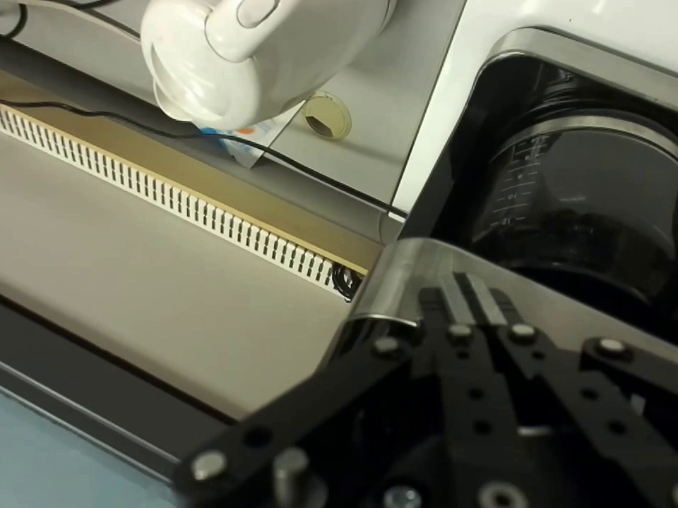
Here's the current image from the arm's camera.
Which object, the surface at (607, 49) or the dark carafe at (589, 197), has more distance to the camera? The surface at (607, 49).
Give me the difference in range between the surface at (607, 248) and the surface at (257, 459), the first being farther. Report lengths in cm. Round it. ~17 centimetres.
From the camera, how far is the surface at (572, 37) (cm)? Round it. ~36 centimetres.
